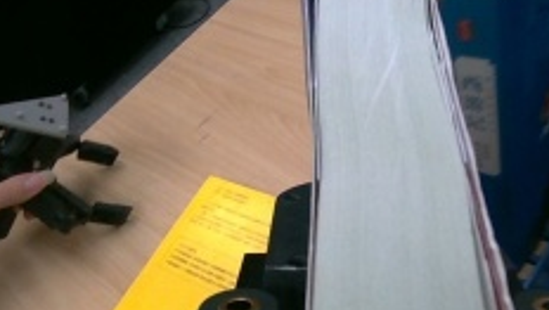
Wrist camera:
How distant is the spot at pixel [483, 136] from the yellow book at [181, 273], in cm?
The Euclidean distance from the yellow book at [181, 273] to the spot at pixel [483, 136] measures 29.2 centimetres.

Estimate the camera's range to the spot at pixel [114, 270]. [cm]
The estimated depth of the spot at pixel [114, 270] from the camera is 50.8 centimetres.

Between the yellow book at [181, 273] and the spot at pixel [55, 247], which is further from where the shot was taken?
Of the two, the spot at pixel [55, 247] and the yellow book at [181, 273], the farther is the spot at pixel [55, 247].

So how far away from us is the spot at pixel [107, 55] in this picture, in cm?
The z-distance from the camera to the spot at pixel [107, 55] is 175.0 centimetres.

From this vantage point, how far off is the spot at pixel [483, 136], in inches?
The z-distance from the camera to the spot at pixel [483, 136] is 10.4 inches.

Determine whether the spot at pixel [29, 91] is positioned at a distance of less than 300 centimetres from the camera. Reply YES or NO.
YES

